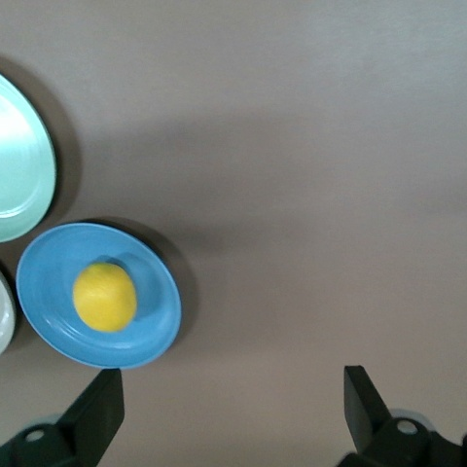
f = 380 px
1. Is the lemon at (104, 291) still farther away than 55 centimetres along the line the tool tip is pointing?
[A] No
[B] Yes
[A]
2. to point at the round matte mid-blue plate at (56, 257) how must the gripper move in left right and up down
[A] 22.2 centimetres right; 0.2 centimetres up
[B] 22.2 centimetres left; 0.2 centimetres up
[B]
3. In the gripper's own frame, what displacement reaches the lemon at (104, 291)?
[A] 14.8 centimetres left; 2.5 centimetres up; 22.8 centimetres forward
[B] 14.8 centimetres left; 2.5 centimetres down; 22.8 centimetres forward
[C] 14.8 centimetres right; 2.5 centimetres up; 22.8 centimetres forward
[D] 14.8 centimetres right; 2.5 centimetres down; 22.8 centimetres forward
[B]
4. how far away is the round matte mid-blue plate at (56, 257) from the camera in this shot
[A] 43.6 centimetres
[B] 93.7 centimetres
[A]
